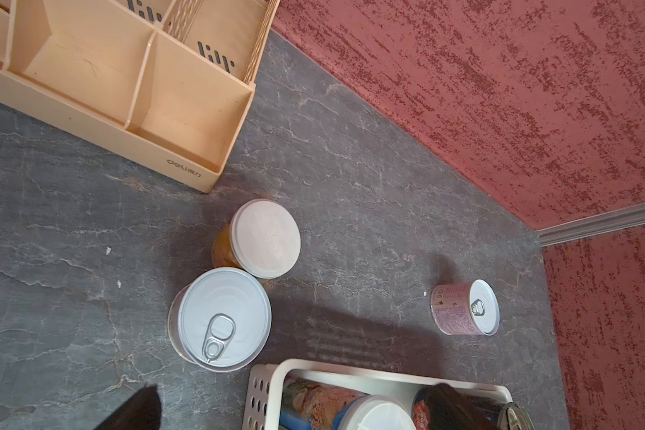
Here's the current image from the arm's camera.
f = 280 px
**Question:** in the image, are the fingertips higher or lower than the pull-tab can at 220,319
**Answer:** Lower

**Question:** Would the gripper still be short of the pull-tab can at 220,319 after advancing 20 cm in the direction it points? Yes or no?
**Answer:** No

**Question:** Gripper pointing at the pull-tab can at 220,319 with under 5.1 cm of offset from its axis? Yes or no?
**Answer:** No

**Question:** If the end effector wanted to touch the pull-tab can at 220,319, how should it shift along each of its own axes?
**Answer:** Left: 5.8 cm, down: 6.3 cm and forward: 10.8 cm

